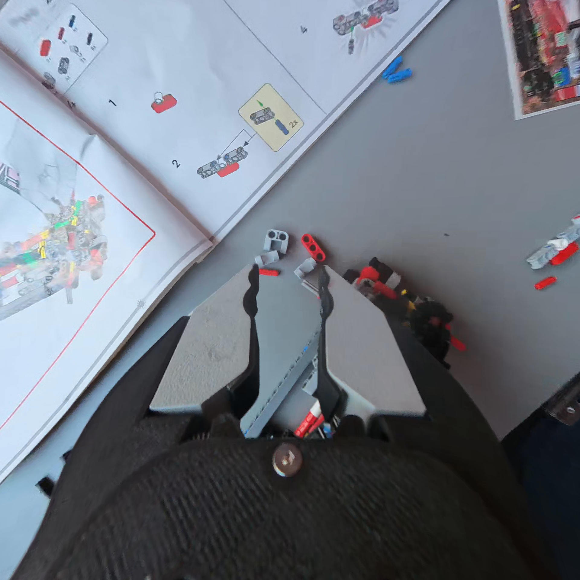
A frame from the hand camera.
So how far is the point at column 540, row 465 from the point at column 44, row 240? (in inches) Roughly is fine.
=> About 22 in.
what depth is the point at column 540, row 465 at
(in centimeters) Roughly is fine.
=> About 30 cm.
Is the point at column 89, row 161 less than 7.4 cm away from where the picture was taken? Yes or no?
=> No.
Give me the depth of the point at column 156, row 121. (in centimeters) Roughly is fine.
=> About 16 cm.
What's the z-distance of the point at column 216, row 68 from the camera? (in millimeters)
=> About 164 mm.
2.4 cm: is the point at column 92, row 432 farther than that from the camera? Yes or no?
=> Yes.
